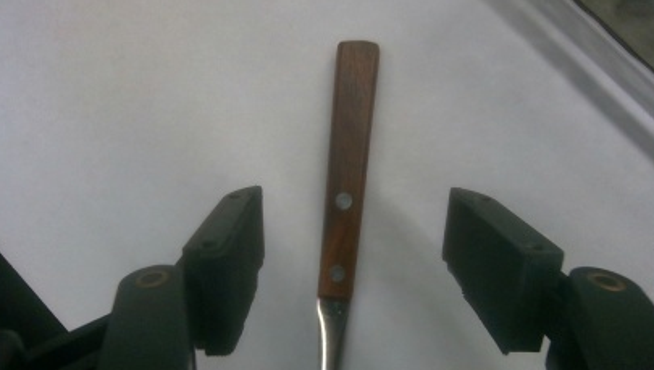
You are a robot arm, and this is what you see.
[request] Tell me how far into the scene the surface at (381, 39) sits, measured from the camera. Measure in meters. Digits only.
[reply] 0.144
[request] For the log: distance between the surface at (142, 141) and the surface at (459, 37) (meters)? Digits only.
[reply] 0.137
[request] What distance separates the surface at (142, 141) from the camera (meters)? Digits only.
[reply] 0.147
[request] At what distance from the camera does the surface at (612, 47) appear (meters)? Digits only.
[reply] 0.139
